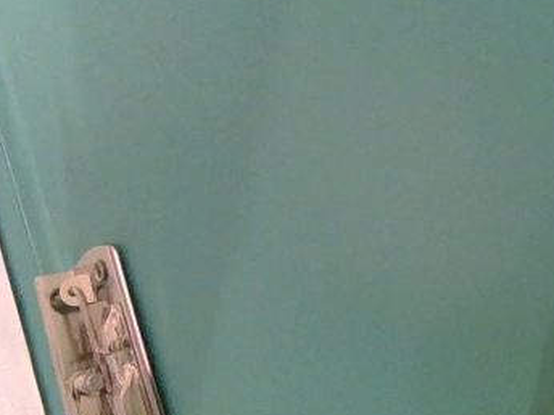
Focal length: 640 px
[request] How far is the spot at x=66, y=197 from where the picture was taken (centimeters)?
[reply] Looks like 18.4 cm.
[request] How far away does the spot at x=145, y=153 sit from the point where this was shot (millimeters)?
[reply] Close to 151 mm.
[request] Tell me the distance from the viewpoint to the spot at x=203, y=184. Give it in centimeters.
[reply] That's 13.6 cm.
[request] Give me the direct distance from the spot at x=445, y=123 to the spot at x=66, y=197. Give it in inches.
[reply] Looks like 4.9 in.
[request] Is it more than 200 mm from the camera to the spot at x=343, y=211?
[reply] nope
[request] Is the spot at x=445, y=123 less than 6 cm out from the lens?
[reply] nope
